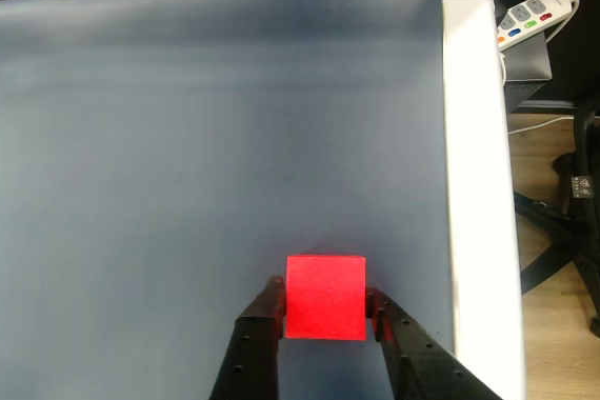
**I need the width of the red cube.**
0.038 m

